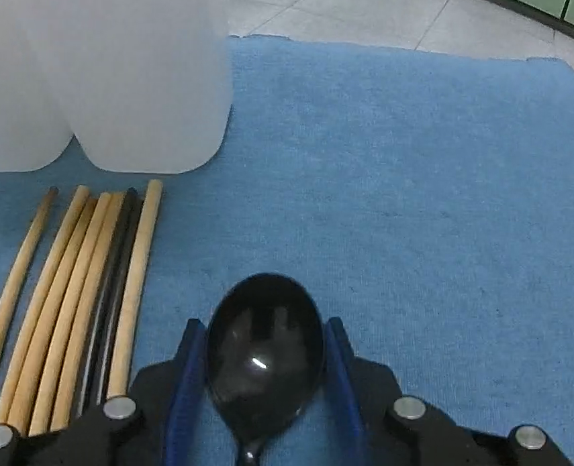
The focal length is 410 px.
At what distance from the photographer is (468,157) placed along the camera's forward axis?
17.9 cm

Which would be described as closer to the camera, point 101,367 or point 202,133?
point 101,367

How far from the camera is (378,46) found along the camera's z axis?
0.237m

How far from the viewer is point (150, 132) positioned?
151mm

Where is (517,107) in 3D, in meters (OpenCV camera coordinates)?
(0.135, -0.073, 0.206)

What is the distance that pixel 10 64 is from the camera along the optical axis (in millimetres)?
120

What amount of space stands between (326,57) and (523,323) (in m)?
0.176

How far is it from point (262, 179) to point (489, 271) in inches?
3.90

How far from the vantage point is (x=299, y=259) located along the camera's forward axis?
148 mm

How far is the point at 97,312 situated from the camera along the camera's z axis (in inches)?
5.04

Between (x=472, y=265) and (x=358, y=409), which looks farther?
(x=472, y=265)

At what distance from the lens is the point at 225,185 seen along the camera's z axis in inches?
6.61

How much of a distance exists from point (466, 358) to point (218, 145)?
0.128 meters

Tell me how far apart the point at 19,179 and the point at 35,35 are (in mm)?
87

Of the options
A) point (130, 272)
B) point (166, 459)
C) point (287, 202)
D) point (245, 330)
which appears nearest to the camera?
point (166, 459)

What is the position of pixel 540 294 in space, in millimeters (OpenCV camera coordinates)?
(100, 24, 138)

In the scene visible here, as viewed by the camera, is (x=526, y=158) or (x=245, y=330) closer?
(x=245, y=330)

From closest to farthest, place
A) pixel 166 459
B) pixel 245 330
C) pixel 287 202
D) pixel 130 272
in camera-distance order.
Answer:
pixel 166 459 < pixel 245 330 < pixel 130 272 < pixel 287 202

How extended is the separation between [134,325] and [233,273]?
0.129ft

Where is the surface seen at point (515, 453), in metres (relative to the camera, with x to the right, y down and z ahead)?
(0.047, 0.044, 0.065)

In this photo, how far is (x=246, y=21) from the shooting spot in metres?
1.250

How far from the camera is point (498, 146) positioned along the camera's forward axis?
0.606ft

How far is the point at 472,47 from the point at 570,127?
122.3 centimetres
